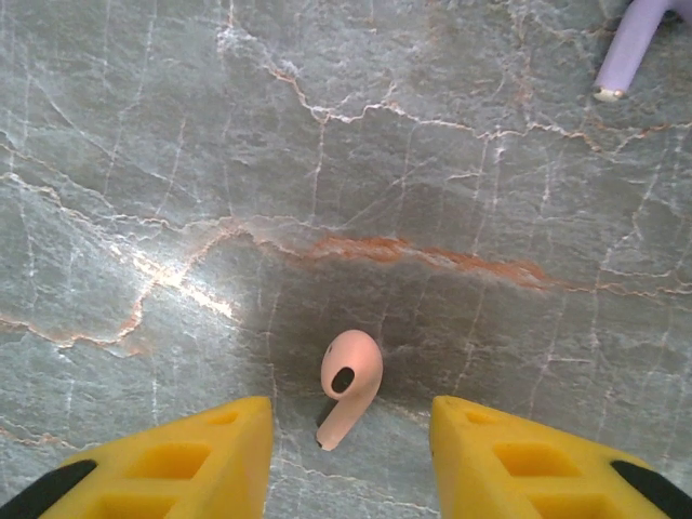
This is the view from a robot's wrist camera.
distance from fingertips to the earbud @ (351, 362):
0.011 m
